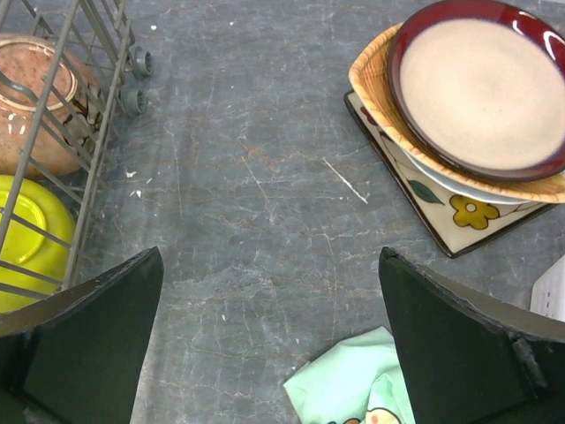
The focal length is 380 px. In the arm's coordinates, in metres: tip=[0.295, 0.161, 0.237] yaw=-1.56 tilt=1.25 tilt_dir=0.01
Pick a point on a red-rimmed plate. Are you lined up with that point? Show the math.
Red-rimmed plate: pixel (488, 88)
Spot straight below the gripper: (273, 315)
Gap right in the image ≈ 0.210 m
Gap up in the image ≈ 0.206 m
Image right, in the arm's axes = (cos(yaw), sin(yaw)) = (cos(-1.56), sin(-1.56)) = (0.011, -1.000)
Image up, in the arm's axes = (-sin(yaw), cos(yaw)) = (1.000, 0.011)
Move = gap right × image right + gap up × image up = 0.210 × (0.011, -1.000) + 0.206 × (1.000, 0.011) = (0.208, -0.208) m
Target = tip + move = (0.295, 0.161) + (0.208, -0.208) = (0.503, -0.047) m
Length of the move = √(0.208² + (-0.208)²) = 0.294 m
Lined up (within 0.02 m)? 0.294 ≥ 0.02, so no
